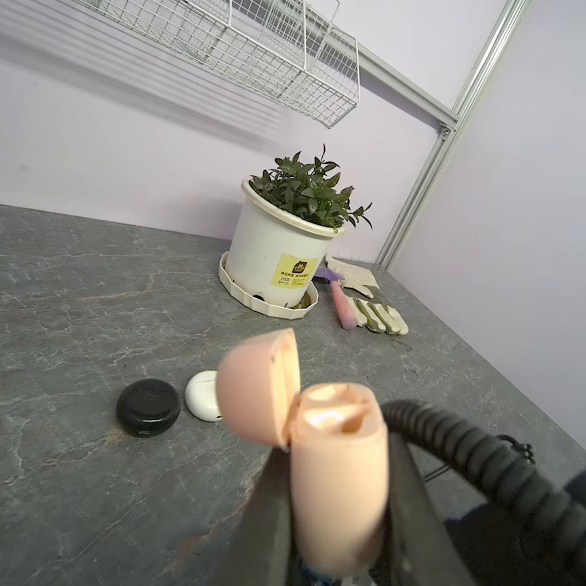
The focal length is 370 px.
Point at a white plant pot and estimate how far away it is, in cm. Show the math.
Pixel: (277, 249)
Edge pixels: (249, 294), (290, 213)
Size in the image = sqrt((290 - 249)^2 + (294 - 213)^2) = 91 px
Physical size ≈ 13.2 cm
Distance from the camera = focal length * physical size / size in the image = 370 * 13.2 / 91 = 53.7 cm
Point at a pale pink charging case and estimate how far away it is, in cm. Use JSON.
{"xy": [325, 424], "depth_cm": 7.5}
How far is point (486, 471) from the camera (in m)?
0.073
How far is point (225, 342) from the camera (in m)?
0.444
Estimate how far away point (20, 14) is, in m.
0.455
